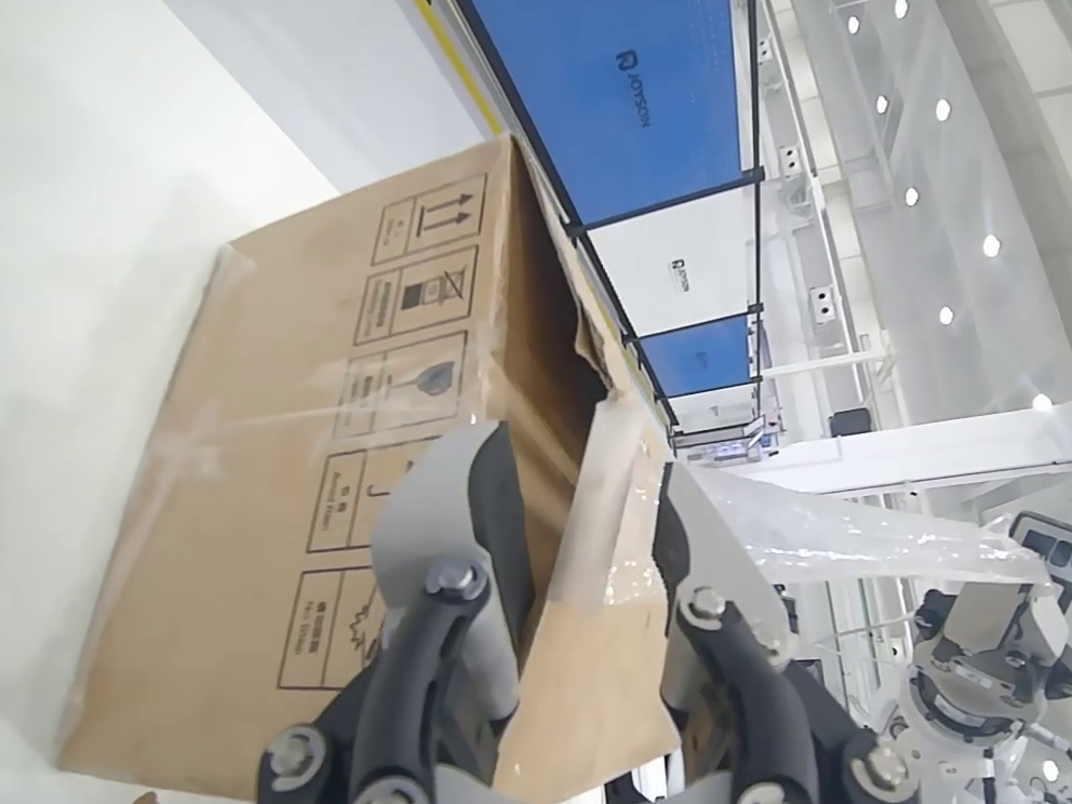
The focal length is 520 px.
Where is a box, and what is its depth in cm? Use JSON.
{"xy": [426, 302], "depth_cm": 17.4}
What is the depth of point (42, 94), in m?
0.176
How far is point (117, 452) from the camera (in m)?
0.194
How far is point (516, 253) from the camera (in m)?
0.178
